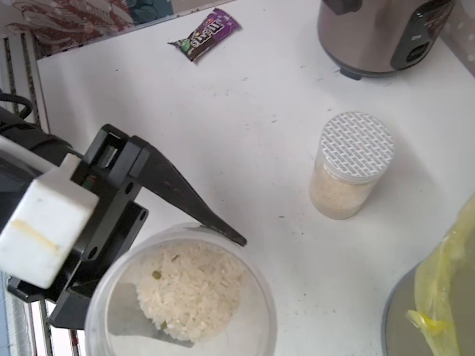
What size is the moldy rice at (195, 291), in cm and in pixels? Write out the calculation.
Actual size ≈ 5.8 cm
Opposite edges: (158, 247), (226, 328)
Apparent size = √((226 − 158)² + (328 − 247)²) = 106 px
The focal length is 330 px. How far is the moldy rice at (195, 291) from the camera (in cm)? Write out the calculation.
Distance from the camera = focal length × actual size / apparent size = 330 × 5.8 / 106 = 18.1 cm
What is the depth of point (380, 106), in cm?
54.8
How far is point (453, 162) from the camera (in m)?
0.51
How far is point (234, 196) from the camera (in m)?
0.48
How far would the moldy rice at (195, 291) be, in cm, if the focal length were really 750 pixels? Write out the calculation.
Distance from the camera = focal length × actual size / apparent size = 750 × 5.8 / 106 = 41.0 cm
